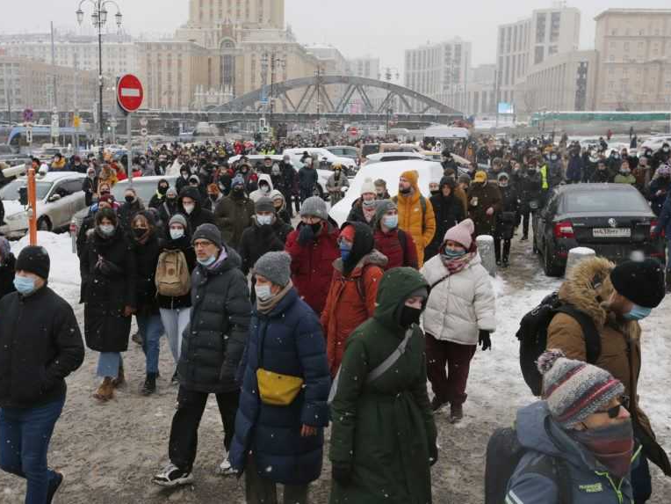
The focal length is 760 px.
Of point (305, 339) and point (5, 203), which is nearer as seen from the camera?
point (305, 339)

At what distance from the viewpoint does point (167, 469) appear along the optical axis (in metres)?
5.22

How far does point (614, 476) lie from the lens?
8.56 ft

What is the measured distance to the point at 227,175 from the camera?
57.0 ft

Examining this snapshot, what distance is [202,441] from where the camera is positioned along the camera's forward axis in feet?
19.9

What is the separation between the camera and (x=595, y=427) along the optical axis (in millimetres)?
2566

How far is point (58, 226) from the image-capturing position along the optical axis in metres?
18.5

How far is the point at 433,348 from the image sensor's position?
635cm

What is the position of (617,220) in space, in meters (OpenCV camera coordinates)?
(4.06, -0.45, 11.02)

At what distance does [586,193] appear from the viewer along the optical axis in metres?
12.0

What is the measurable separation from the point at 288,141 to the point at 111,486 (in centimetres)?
5638

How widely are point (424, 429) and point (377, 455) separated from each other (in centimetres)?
31

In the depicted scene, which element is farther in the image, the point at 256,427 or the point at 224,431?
the point at 224,431

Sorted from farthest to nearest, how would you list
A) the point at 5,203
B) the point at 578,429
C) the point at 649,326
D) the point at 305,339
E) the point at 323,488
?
1. the point at 5,203
2. the point at 649,326
3. the point at 323,488
4. the point at 305,339
5. the point at 578,429

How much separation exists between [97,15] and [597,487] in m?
33.4

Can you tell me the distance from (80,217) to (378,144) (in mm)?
22925

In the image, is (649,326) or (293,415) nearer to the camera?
(293,415)

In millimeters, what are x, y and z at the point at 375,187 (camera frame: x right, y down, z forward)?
(525, -843, 10005)

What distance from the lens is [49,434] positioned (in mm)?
4656

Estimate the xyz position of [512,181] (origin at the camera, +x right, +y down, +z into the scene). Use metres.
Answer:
(3.76, -1.49, 16.24)

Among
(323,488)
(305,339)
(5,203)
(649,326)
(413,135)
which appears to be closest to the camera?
(305,339)

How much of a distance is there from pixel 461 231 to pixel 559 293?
2.28m

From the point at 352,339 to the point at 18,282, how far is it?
218 centimetres
